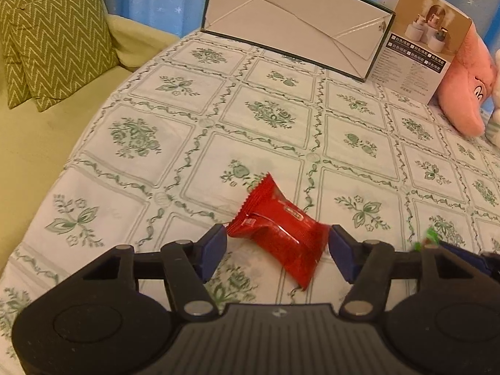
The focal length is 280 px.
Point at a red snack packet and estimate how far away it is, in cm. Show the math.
Pixel: (268, 218)
Opposite edges: (244, 201), (320, 256)
Size in the image = √((320 − 244)² + (256 − 201)²) = 94 px
Actual size ≈ 6.1 cm
Distance from the camera = focal length × actual size ÷ size in the image = 280 × 6.1 ÷ 94 = 18.2 cm
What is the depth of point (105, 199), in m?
0.166
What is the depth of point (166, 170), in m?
0.199
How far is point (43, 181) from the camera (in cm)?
48.1
